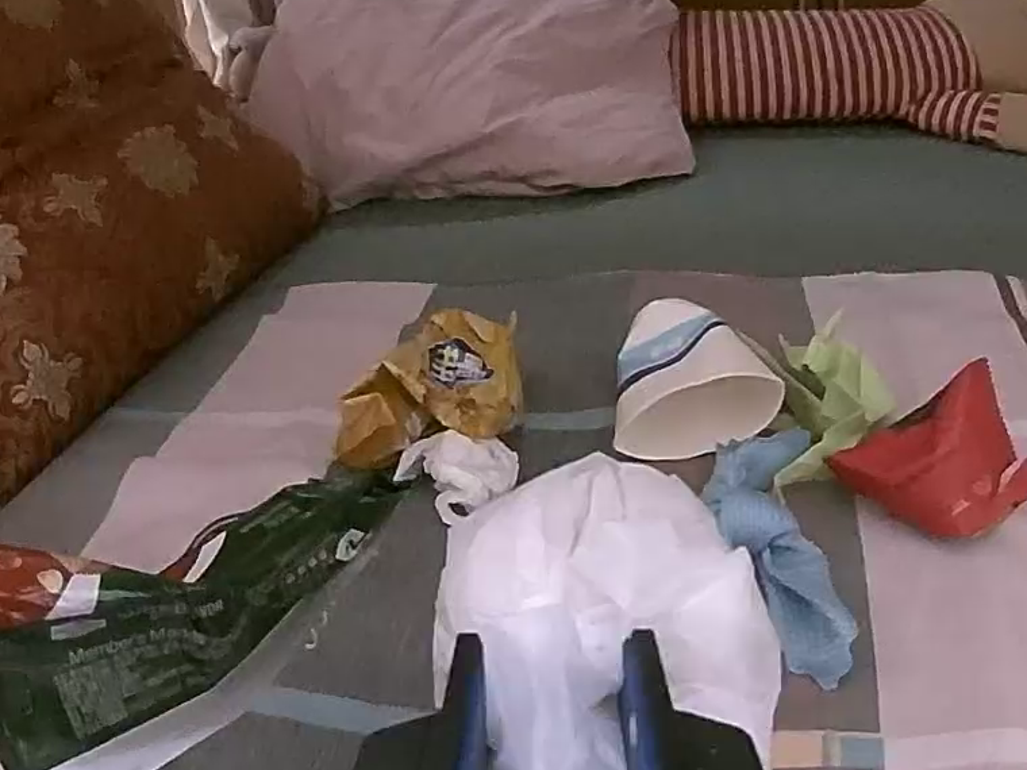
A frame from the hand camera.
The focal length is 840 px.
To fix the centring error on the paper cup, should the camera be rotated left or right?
right
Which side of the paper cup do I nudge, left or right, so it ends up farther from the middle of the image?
left
